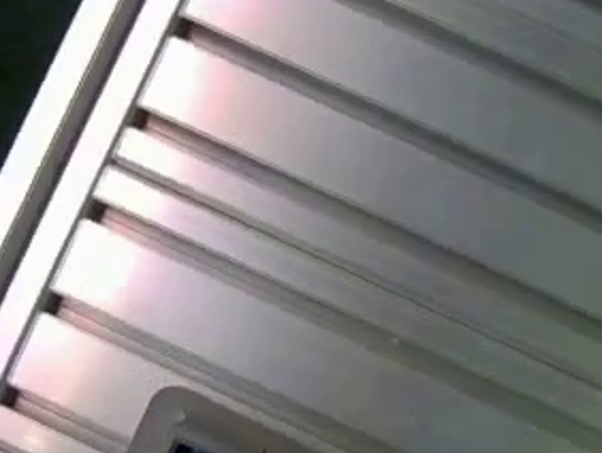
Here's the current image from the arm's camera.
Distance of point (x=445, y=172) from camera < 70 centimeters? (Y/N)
Y
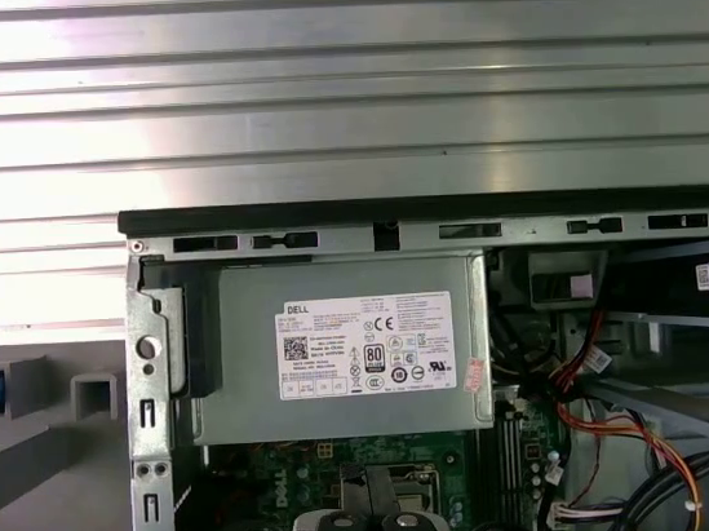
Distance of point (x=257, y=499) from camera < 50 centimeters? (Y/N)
Y
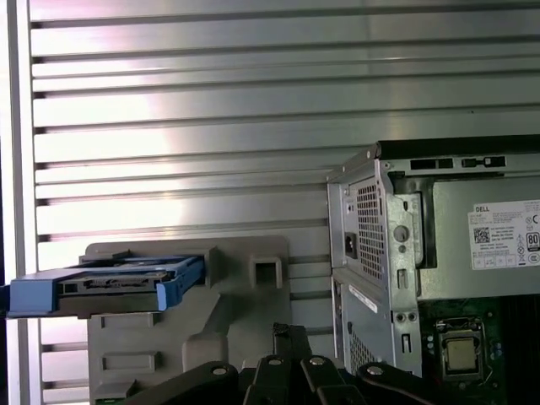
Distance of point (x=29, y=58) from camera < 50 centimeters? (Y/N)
Y
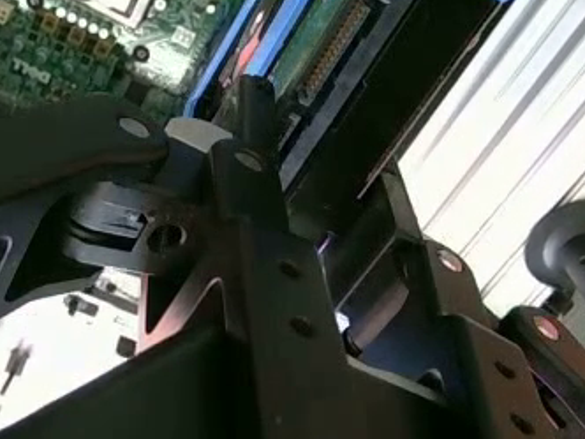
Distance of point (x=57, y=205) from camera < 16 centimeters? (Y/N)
Y
